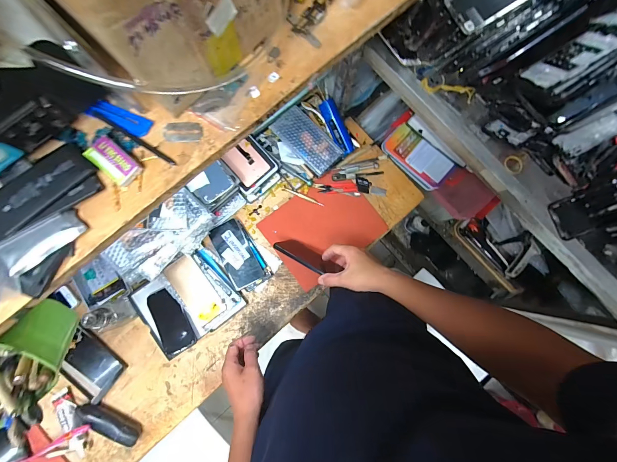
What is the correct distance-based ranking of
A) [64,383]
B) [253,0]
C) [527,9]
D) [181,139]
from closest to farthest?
[253,0], [181,139], [527,9], [64,383]

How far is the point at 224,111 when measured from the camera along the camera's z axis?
32.3cm

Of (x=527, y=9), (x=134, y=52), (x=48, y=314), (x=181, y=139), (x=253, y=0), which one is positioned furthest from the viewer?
(x=527, y=9)

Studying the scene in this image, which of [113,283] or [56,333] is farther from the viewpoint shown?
[113,283]

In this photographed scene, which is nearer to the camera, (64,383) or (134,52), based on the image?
(134,52)

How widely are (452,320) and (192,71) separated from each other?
436 mm

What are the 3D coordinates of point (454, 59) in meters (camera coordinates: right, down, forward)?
(0.231, -0.270, 0.459)

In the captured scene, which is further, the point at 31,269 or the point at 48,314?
the point at 48,314

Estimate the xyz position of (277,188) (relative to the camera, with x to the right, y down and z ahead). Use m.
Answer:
(-0.076, -0.103, 0.713)

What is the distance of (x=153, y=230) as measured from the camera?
0.548 metres

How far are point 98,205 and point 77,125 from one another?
91 mm

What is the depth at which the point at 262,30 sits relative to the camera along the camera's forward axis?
0.311 metres

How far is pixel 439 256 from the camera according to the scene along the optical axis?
120.7 centimetres

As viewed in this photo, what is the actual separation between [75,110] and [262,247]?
452mm

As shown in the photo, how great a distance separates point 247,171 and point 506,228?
2.271 ft

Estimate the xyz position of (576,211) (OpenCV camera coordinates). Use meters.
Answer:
(0.438, -0.032, 0.476)

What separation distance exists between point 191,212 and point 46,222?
284mm

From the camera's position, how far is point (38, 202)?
0.959 feet

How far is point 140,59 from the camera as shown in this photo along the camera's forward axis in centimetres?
23.6

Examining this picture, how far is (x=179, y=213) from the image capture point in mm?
550

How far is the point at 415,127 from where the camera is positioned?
0.693m

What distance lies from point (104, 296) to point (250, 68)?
61.7cm

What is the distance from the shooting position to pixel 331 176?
27.87 inches
